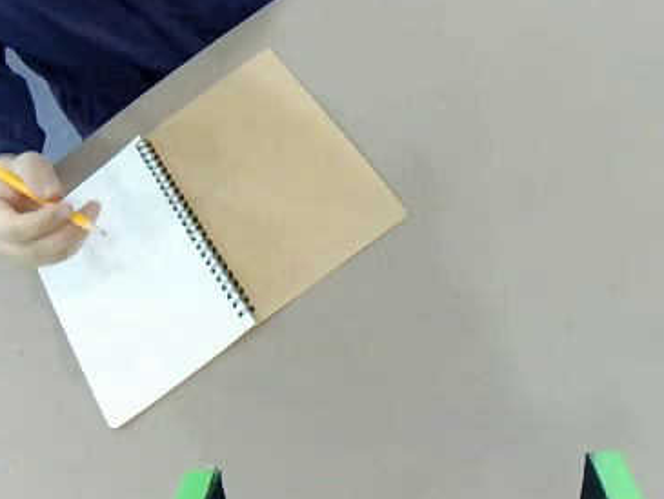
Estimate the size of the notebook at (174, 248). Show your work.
True size ≈ 28.0 cm
Edges: (64, 330), (337, 128)
Size in pixels = √((337 − 64)² + (330 − 128)²) = 340 px
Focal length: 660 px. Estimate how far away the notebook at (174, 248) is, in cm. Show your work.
Depth = focal length × true size / size in pixels = 660 × 28.0 / 340 = 54.4 cm
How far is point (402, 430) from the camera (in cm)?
43.1
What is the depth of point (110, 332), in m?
0.50
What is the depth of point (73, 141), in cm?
173.2
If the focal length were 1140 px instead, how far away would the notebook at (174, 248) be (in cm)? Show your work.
Depth = focal length × true size / size in pixels = 1140 × 28.0 / 340 = 93.9 cm
